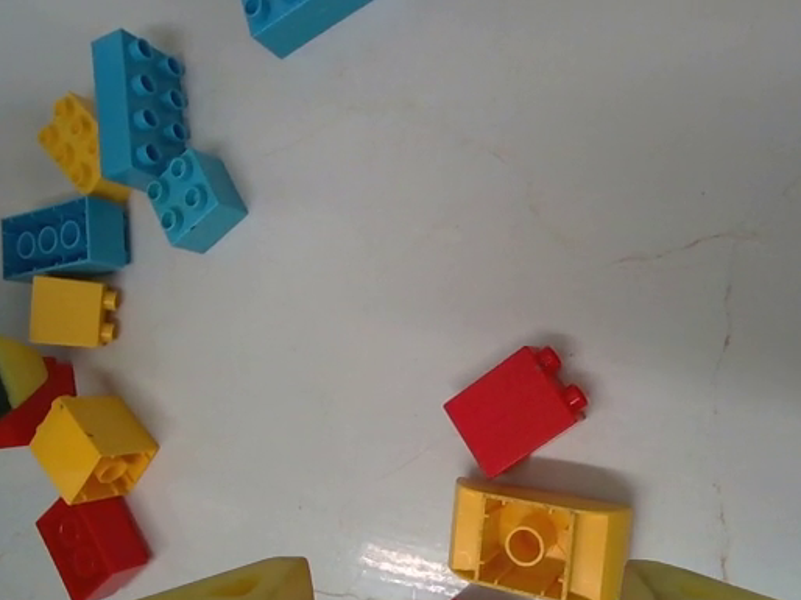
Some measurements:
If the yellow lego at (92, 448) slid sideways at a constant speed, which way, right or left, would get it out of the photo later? right
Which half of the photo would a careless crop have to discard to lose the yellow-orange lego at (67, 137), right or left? left
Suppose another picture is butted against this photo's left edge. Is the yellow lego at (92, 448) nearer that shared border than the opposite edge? yes
